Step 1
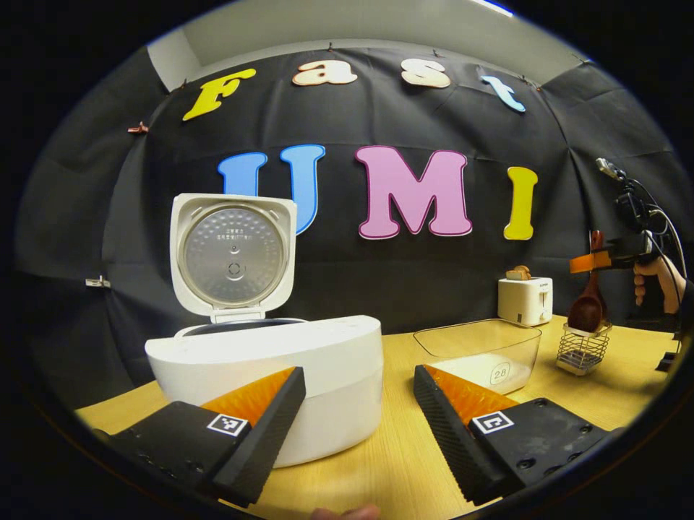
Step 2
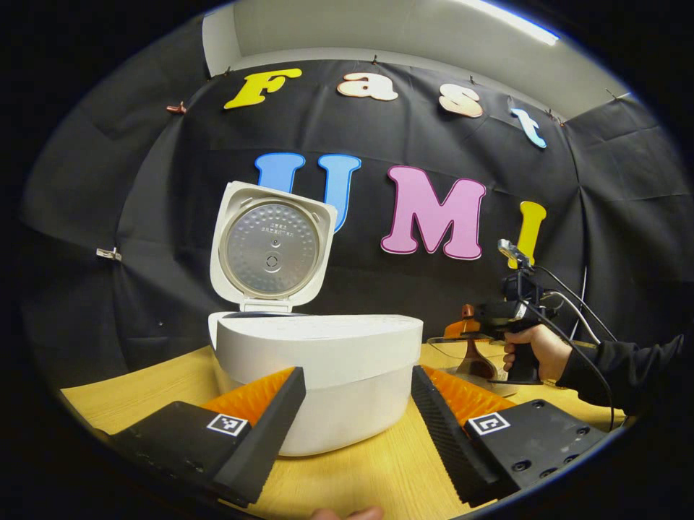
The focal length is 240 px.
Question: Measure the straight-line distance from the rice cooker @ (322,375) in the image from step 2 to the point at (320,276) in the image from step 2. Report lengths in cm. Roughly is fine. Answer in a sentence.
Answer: distance from the rice cooker @ (322,375) in the image from step 2 to the point at (320,276) in the image from step 2 is roughly 34 cm

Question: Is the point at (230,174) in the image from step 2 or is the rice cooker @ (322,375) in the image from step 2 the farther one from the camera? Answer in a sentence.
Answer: Checking the point at (230,174) in the image from step 2 against the rice cooker @ (322,375) in the image from step 2, the farther from the camera turns out to be the point at (230,174) in the image from step 2.

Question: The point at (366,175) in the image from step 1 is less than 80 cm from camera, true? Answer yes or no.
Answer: yes

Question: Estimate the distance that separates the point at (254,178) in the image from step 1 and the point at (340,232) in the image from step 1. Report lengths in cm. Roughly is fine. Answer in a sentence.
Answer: The straight-line distance between the point at (254,178) in the image from step 1 and the point at (340,232) in the image from step 1 is 31 cm.

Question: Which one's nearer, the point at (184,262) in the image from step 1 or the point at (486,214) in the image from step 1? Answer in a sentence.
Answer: Of the point at (184,262) in the image from step 1 and the point at (486,214) in the image from step 1, the shallower in depth is the point at (184,262) in the image from step 1.

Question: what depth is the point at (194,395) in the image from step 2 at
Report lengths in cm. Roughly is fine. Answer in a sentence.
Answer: The point at (194,395) in the image from step 2 lies at roughly 25 cm from the camera.

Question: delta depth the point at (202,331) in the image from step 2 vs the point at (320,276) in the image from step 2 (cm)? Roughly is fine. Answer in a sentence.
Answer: The distance from the camera to the point at (202,331) in the image from step 2 exceeds that to the point at (320,276) in the image from step 2 by 17 cm.

